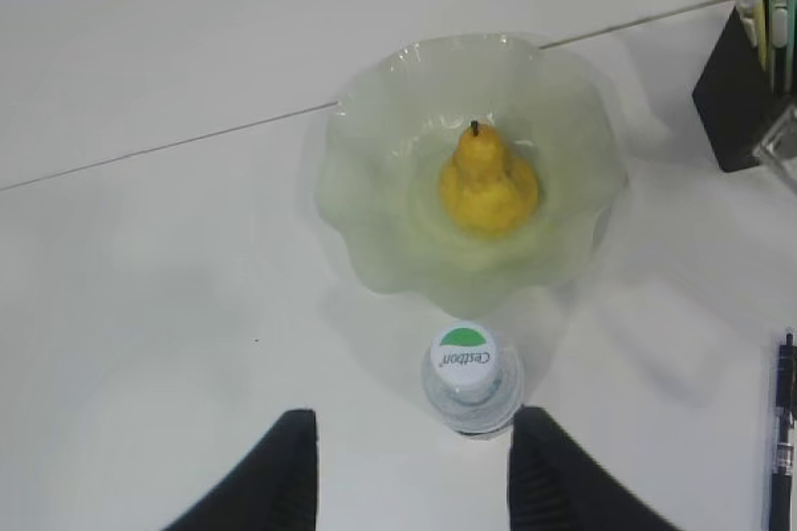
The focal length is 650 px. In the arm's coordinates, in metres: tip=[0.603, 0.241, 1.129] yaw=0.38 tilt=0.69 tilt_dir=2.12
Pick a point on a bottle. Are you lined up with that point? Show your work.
Bottle: at (471, 368)
Where the gripper would land, going straight down: (471, 482)
Error right in the image ≈ 0.007 m
Error up in the image ≈ 0.049 m
Image right, in the arm's axes = (cos(yaw), sin(yaw)) = (cos(0.38), sin(0.38)) = (0.929, 0.371)
Image up, in the arm's axes = (-sin(yaw), cos(yaw)) = (-0.371, 0.929)
Move = error right × image right + error up × image up = 0.007 × (0.929, 0.371) + 0.049 × (-0.371, 0.929) = (-0.012, 0.048) m
Goal = tip + move = (0.603, 0.241) + (-0.012, 0.048) = (0.591, 0.289) m
Length of the move = √((-0.012)² + 0.048²) = 0.049 m
Lined up (within 0.02 m)? 0.049 ≥ 0.02, so no
